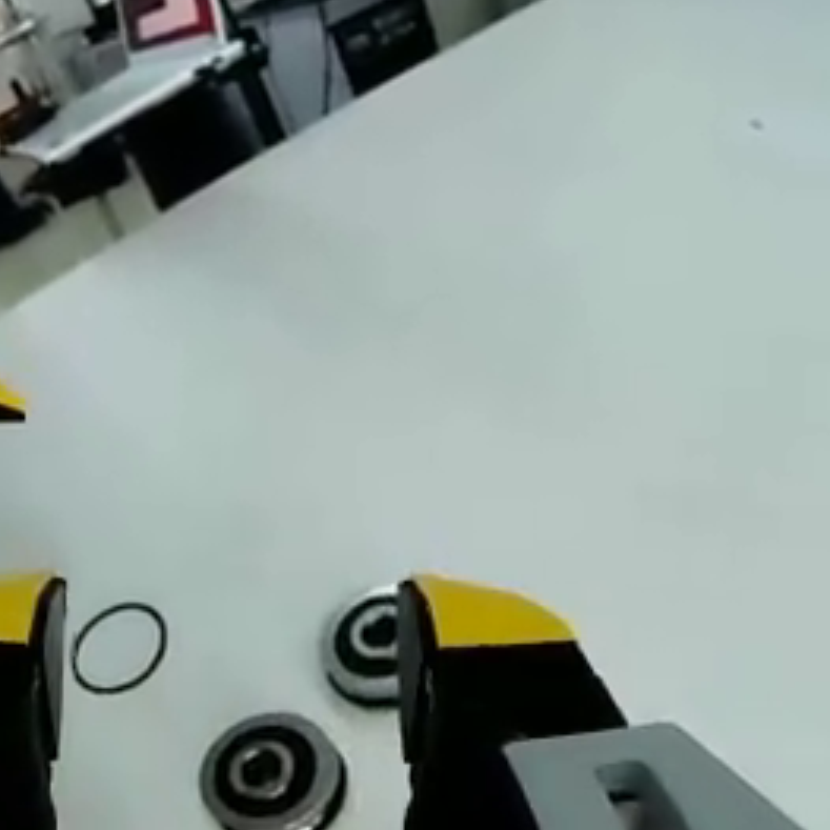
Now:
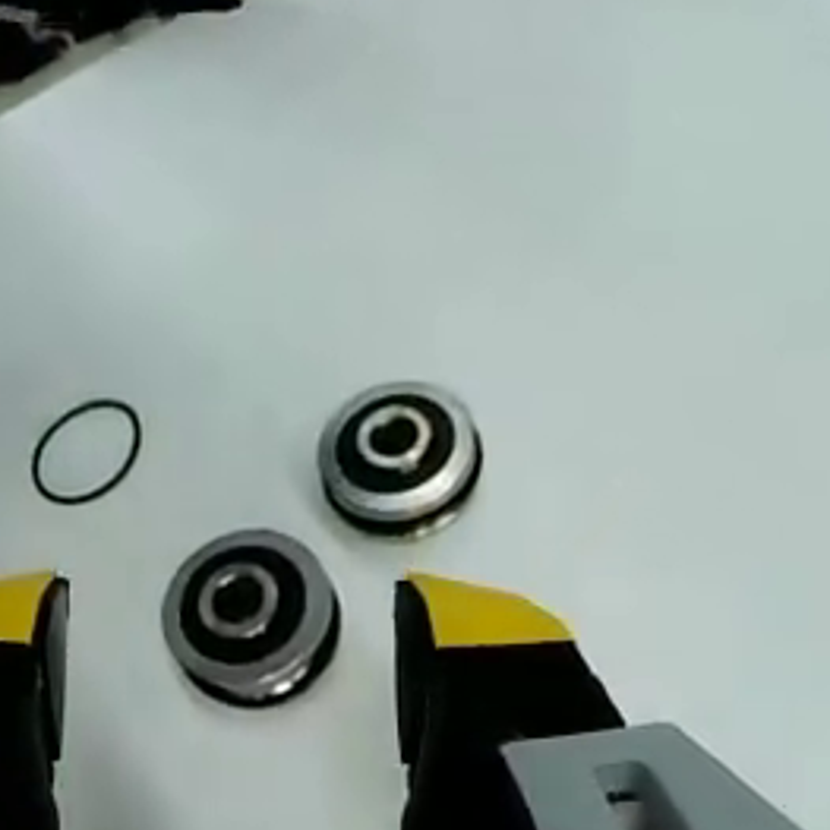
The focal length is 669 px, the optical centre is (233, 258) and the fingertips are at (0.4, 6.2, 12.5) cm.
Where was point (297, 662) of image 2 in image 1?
[313, 812]
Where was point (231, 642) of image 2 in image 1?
[258, 801]
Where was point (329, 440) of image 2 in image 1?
[328, 635]
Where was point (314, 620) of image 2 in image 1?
[324, 779]
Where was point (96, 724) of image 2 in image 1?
out of view
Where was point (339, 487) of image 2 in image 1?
[339, 675]
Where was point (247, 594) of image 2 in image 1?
[269, 764]
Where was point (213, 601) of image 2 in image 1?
[241, 771]
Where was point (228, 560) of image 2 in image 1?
[251, 738]
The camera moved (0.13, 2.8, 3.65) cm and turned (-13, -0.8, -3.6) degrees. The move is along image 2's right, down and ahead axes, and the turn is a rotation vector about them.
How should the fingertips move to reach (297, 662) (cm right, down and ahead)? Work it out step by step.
Match in image 1: (313, 812)
Lens distortion: too large to triangulate
Estimated depth ≈ 12.7 cm
Right of the camera ≈ 1.4 cm
Down from the camera ≈ 8.9 cm
Offset = (right, down, depth) - fingertips = (1.4, 8.9, 12.7) - (0.4, 6.2, 12.5) = (1.0, 2.7, 0.2) cm
Would closing now pinch that exact spot? no
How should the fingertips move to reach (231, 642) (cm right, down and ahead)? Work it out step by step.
Match in image 1: (258, 801)
Lens distortion: too large to triangulate
Estimated depth ≈ 13.3 cm
Right of the camera ≈ 0.0 cm
Down from the camera ≈ 8.6 cm
Offset = (right, down, depth) - fingertips = (0.0, 8.6, 13.3) - (0.4, 6.2, 12.5) = (-0.4, 2.4, 0.8) cm
Would closing now pinch that exact spot? no
